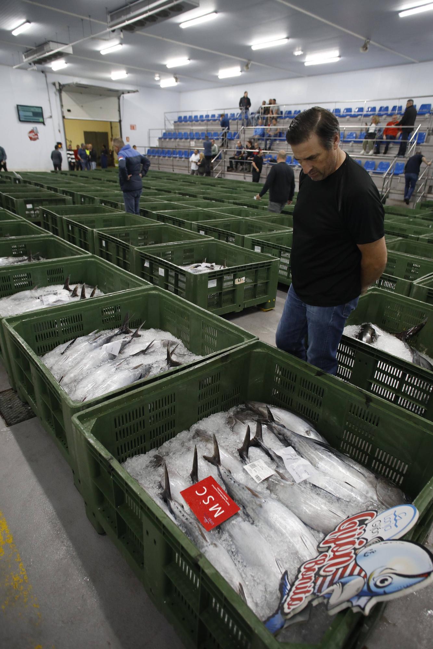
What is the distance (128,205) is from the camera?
6.39 meters

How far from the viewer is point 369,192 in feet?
5.24

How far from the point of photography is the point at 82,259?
3.63 metres

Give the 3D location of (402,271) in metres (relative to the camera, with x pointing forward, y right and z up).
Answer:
(4.36, 2.17, 0.62)

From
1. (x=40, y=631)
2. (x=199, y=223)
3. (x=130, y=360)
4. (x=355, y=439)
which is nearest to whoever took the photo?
(x=40, y=631)

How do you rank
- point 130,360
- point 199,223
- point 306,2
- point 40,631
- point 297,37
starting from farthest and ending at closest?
point 297,37 > point 306,2 > point 199,223 > point 130,360 > point 40,631

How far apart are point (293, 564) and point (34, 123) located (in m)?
21.6

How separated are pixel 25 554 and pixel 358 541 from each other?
1.43m

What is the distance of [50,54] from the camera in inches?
498

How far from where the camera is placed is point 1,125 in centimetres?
1698

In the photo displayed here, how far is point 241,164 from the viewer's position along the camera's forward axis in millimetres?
15797

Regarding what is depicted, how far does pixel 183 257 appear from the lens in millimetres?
4602

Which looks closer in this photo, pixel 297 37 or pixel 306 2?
pixel 306 2

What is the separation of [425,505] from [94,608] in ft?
4.28

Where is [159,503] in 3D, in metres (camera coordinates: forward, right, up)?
(1.54, -0.23, -0.74)

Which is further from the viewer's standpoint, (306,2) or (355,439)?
(306,2)

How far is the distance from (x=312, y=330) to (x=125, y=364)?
3.96ft

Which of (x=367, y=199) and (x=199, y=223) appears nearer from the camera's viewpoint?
(x=367, y=199)

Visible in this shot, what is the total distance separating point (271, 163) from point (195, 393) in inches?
569

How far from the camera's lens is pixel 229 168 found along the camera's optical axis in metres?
16.3

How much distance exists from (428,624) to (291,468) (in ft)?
2.53

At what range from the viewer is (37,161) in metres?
18.6

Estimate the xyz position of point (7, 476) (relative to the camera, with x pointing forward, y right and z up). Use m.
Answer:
(2.02, -1.13, -0.83)
